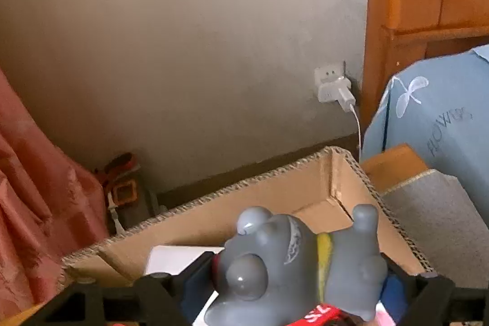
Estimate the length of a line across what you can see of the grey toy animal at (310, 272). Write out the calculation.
True span: about 6.3 cm
Edges: (214, 274), (387, 271)
Apparent span = sqrt((387 - 214)^2 + (274 - 271)^2) = 173 px
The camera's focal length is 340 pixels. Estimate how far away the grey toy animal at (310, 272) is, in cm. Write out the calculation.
Distance = focal length * true span / apparent span = 340 * 6.3 / 173 = 12.4 cm
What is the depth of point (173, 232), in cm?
24.4
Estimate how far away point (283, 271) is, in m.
0.115
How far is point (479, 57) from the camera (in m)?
0.621
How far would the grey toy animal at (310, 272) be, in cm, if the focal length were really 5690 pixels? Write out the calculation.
Distance = focal length * true span / apparent span = 5690 * 6.3 / 173 = 207.2 cm
